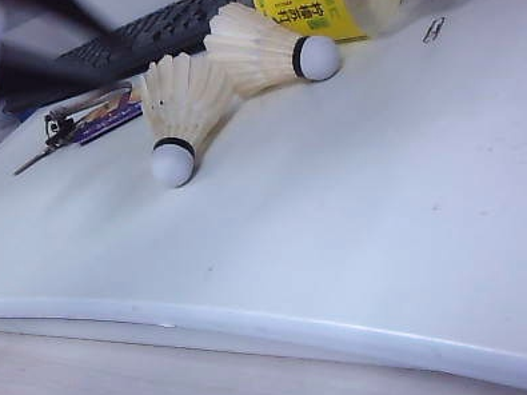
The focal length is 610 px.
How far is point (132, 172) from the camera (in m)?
0.440
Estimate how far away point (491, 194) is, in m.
0.236
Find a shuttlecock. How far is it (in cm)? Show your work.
Location: (262, 55)
Edge pixels: (207, 37), (319, 79)
Size in pixels = √((319 − 207)² + (79 − 37)²) = 120 px
Physical size ≈ 8.0 cm
Depth = focal length × physical size / size in pixels = 610 × 8.0 / 120 = 40.7 cm
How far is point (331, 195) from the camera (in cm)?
29.0
